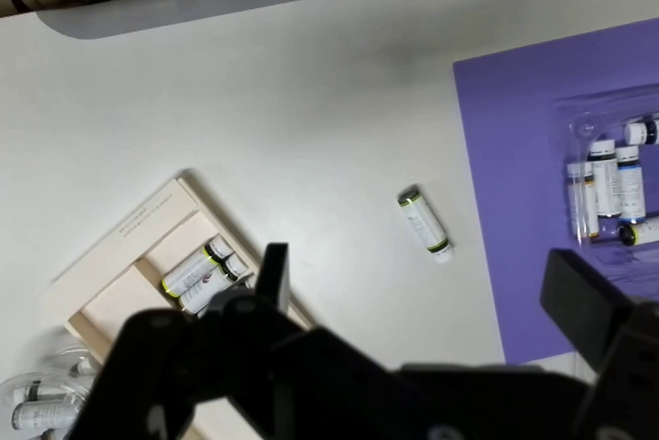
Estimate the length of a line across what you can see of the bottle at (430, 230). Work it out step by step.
True size: about 8.8 cm
Edges: (404, 189), (448, 259)
Apparent size = sqrt((448 - 404)^2 + (259 - 189)^2) = 83 px
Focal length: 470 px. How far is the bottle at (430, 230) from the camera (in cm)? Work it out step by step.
Depth = focal length * true size / apparent size = 470 * 8.8 / 83 = 49.8 cm
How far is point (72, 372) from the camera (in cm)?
48.5
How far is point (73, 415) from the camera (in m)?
0.46
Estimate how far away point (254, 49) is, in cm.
46.6
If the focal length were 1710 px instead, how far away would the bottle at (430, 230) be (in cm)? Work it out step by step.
Depth = focal length * true size / apparent size = 1710 * 8.8 / 83 = 181.3 cm
